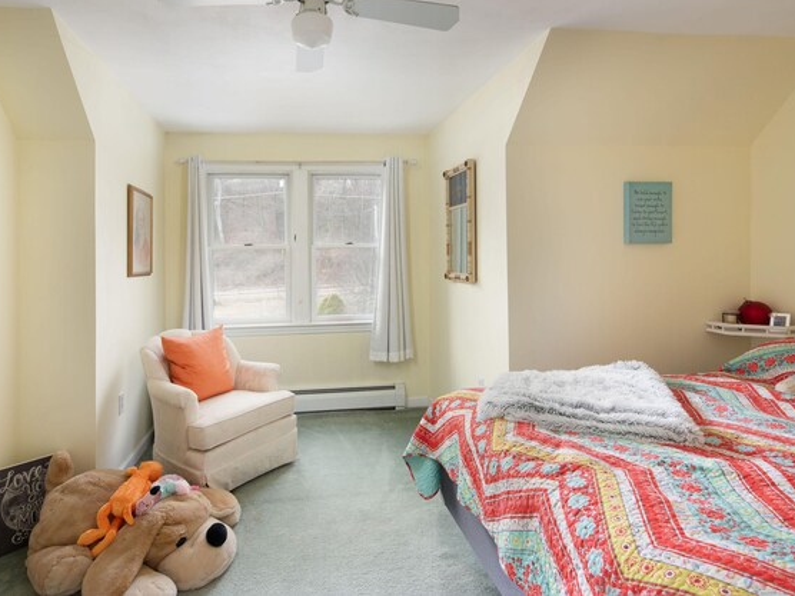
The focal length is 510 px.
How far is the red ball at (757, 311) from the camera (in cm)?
292.6
